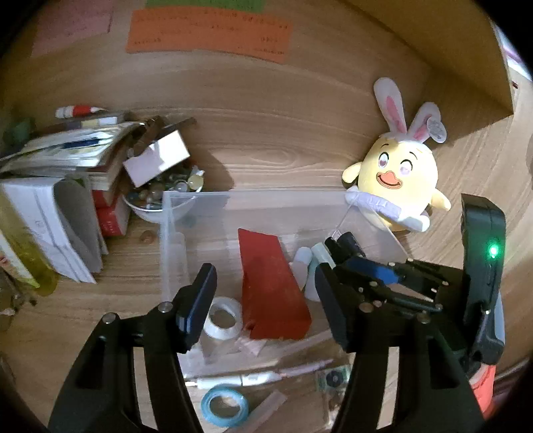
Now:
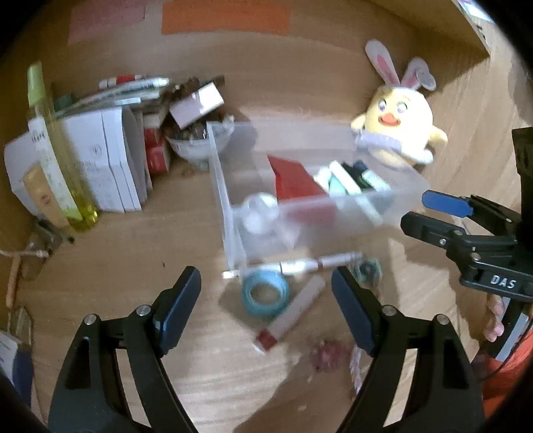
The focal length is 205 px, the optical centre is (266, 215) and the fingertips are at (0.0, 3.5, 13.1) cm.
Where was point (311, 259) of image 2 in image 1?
[276, 368]
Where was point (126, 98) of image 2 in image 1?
[68, 154]
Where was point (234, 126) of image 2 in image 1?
[196, 195]
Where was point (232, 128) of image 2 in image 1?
[195, 197]
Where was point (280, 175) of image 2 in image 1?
[249, 257]
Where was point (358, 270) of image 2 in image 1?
[324, 380]
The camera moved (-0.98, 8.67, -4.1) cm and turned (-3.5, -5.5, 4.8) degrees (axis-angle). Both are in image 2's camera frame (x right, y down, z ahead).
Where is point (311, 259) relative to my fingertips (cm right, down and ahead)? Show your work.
Match in image 1: (276, 368)
Lens distortion: too large to triangulate
Depth ≈ 20.2 cm
Right of the camera ≈ 4.6 cm
Down from the camera ≈ 4.5 cm
From the fingertips = (right, down, depth) − fingertips = (4.6, 4.5, 20.2) − (0.0, 3.5, 13.1) = (4.6, 1.0, 7.1) cm
Between the fingers? no
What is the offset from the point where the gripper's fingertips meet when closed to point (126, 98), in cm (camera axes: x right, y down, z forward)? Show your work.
Match in image 1: (68, 154)
Lens distortion: too large to triangulate
Depth ≈ 15.4 cm
Right of the camera ≈ -14.9 cm
Down from the camera ≈ -12.6 cm
From the fingertips = (right, down, depth) − fingertips = (-14.9, -12.6, 15.4) − (0.0, 3.5, 13.1) = (-14.9, -16.1, 2.3) cm
Between the fingers? no
